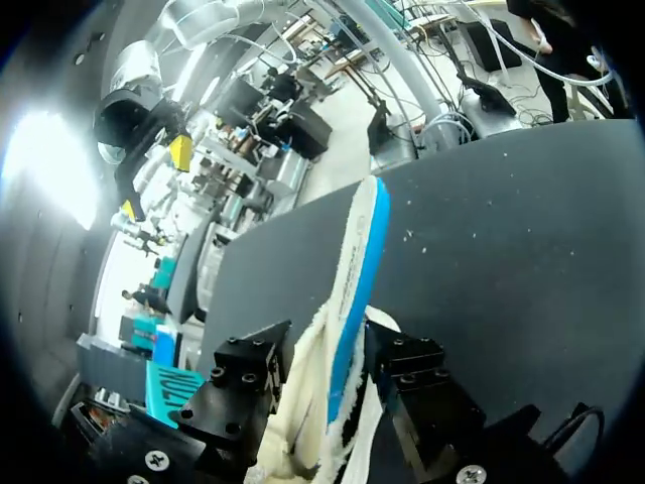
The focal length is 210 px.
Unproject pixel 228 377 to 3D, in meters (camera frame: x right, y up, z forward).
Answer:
(-0.040, -0.051, 0.066)

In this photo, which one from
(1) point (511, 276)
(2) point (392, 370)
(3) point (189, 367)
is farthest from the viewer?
(3) point (189, 367)

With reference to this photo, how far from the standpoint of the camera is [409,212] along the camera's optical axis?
0.210 m

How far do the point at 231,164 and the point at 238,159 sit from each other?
0.285 feet

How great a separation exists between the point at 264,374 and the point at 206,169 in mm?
4543

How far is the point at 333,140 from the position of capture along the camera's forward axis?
2070 mm

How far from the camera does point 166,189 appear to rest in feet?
5.011

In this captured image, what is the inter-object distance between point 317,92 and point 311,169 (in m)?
2.318

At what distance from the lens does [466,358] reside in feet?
0.392

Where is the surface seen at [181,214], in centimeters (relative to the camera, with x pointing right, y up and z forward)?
(-330.2, 76.0, 393.2)

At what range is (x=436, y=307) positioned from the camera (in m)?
0.155

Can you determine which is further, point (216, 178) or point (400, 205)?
point (216, 178)

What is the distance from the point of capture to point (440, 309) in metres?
0.151

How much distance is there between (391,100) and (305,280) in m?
2.052

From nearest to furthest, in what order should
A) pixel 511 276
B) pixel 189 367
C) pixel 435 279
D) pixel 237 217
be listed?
pixel 511 276
pixel 435 279
pixel 189 367
pixel 237 217

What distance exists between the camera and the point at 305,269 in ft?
0.952

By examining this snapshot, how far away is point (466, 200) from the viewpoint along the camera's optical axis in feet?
0.551

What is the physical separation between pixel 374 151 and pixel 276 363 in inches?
41.01

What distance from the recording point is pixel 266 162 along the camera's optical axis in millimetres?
1851

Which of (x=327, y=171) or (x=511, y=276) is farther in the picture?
(x=327, y=171)

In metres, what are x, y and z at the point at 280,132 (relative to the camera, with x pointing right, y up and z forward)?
(-0.479, 1.151, 1.869)

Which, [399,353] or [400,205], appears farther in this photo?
[400,205]

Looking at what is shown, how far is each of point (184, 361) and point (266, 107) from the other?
230.3 centimetres
